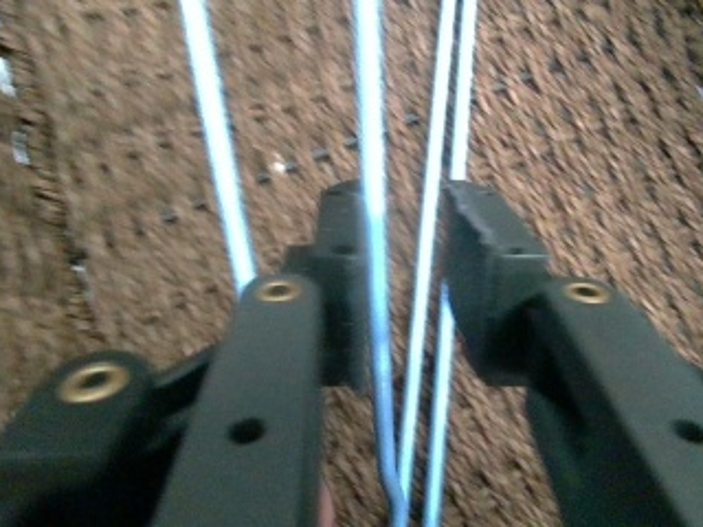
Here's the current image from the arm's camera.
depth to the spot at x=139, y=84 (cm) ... 17
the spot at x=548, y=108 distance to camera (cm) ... 18
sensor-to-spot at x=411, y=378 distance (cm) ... 16
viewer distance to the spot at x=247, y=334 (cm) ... 7
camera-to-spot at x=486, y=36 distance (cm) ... 18
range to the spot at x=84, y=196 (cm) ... 16
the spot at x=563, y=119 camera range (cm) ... 18
